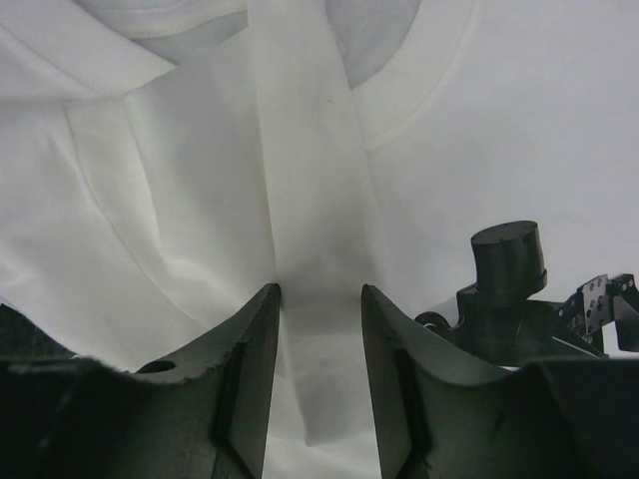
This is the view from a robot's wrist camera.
The real-world distance between the point at (487, 410) and the point at (448, 198) is approximately 148 mm.
The point at (326, 87) appears at a camera distance of 153 mm.
In this image, the depth of the point at (487, 410) is roughly 45 mm.
Looking at the point at (141, 185) and the point at (571, 124), the camera sits closer to the point at (141, 185).
The distance from the camera to the point at (37, 93) is 145 mm.
Relative to the camera, the point at (213, 53) sits at a depth of 152 mm.
